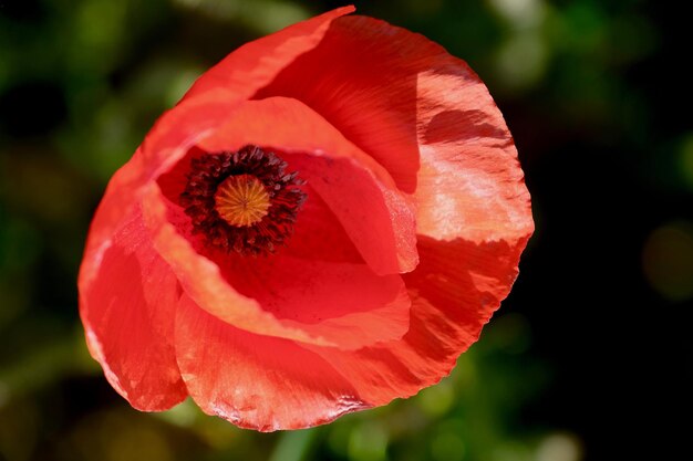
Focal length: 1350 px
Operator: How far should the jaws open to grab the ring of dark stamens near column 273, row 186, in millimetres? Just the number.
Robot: 19
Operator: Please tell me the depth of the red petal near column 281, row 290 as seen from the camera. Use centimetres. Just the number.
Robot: 21.1
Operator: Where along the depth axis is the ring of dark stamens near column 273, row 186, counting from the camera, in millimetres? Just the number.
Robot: 224
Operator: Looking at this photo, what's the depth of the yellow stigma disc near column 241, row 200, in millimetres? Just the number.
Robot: 220
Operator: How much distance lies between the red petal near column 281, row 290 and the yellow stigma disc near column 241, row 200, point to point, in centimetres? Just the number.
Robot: 1.8
